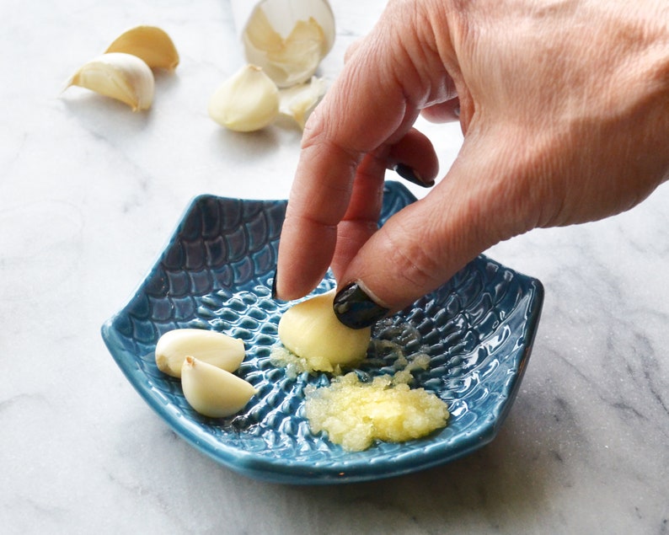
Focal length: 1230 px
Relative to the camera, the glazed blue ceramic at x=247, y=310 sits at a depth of 34.9 cm.
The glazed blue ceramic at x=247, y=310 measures 11.1 cm across.
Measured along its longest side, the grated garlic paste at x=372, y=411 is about 3.6 cm.
